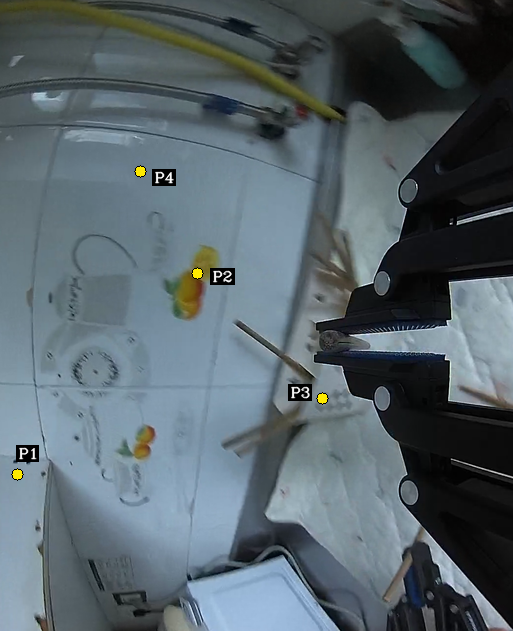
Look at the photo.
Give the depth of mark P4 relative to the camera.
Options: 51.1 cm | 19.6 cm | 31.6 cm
31.6 cm
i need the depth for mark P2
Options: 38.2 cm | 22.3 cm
38.2 cm
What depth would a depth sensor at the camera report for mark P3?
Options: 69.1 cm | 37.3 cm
37.3 cm
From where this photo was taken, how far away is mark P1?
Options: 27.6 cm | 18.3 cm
27.6 cm
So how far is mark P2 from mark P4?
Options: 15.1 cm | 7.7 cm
15.1 cm
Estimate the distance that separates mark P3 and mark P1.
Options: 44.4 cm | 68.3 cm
44.4 cm
